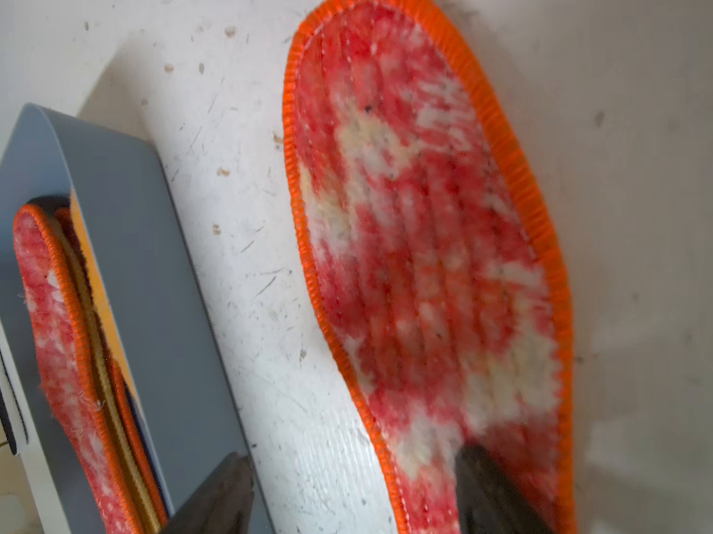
### whats the distance to the orange-edged insole at (x=436, y=278) from the gripper fingers
Tell me briefly.
Around 0.058 m, I'd say.

### whats the distance to the orange edging at (x=550, y=256) from the gripper fingers
Tell me briefly.
Around 0.076 m, I'd say.

